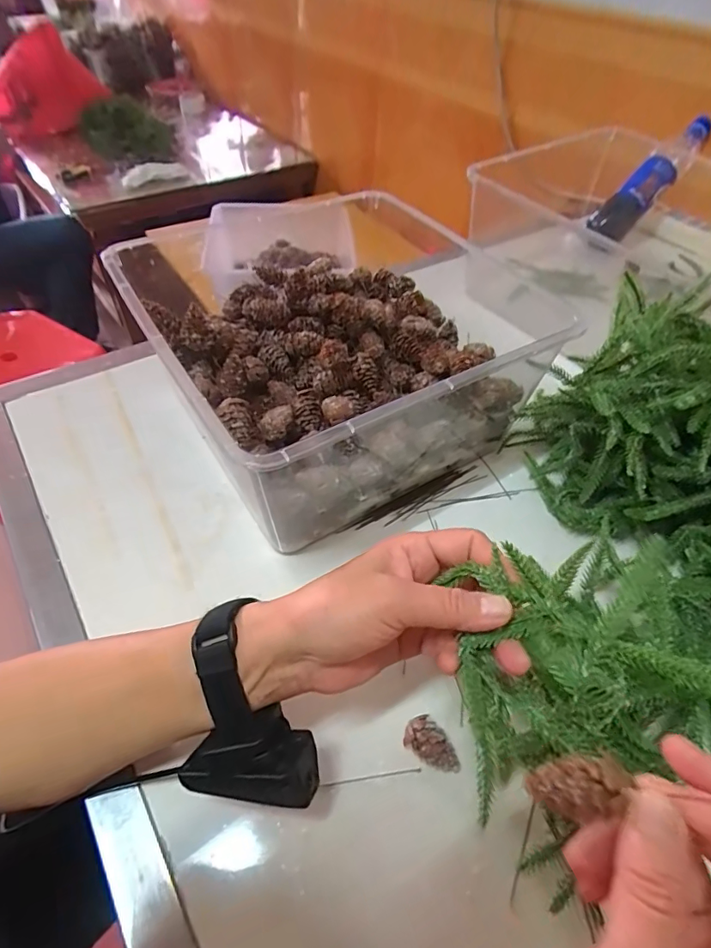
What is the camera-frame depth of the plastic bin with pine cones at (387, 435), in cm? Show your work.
Opposite edges: (241, 496), (569, 305)
True size parallel to the image plane ≈ 34.8 cm
Size in the image = √((569 − 241)² + (496 − 305)²) = 380 px
Focal length ≈ 480 px
Distance = focal length × true size ÷ size in the image = 480 × 34.8 ÷ 380 = 44.0 cm
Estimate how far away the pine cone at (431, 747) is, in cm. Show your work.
Opposite edges: (408, 722), (459, 771)
True size parallel to the image plane ≈ 4.4 cm
Size in the image = √((459 − 408)² + (771 − 722)²) = 71 px
Distance = focal length × true size ÷ size in the image = 480 × 4.4 ÷ 71 = 29.7 cm
